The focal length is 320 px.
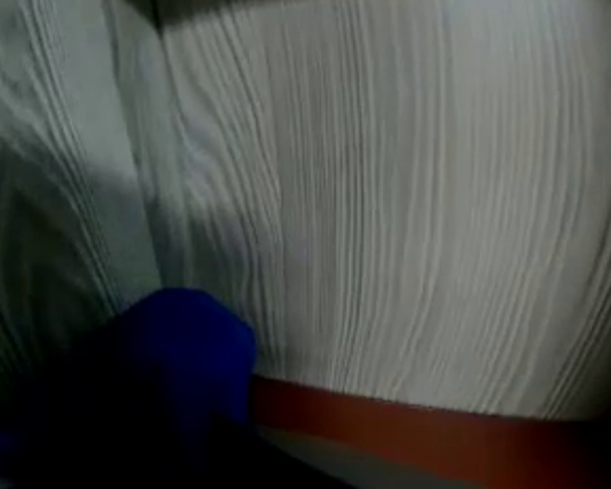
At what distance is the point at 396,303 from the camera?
14.4 centimetres

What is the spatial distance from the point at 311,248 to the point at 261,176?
0.038 meters

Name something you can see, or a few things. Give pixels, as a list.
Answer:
- blue cloth [184, 360]
- red-brown floor [483, 449]

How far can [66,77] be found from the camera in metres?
0.074

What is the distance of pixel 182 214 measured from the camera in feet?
0.461

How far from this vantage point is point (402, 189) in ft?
0.414

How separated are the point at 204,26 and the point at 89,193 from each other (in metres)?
0.083

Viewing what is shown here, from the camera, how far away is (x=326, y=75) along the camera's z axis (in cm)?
11.5

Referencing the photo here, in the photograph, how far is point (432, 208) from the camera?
126mm

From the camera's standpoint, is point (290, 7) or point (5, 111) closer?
point (5, 111)

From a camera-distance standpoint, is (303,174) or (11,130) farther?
(303,174)

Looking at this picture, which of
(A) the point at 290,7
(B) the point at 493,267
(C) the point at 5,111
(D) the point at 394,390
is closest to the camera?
(C) the point at 5,111

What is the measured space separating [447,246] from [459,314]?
32 millimetres

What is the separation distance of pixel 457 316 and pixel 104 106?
0.531ft

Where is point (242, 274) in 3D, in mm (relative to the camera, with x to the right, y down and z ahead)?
(-31, 15, 156)

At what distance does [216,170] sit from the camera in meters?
0.137

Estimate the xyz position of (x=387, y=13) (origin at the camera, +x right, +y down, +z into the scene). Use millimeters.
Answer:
(33, -78, 103)

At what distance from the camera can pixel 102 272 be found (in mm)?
92
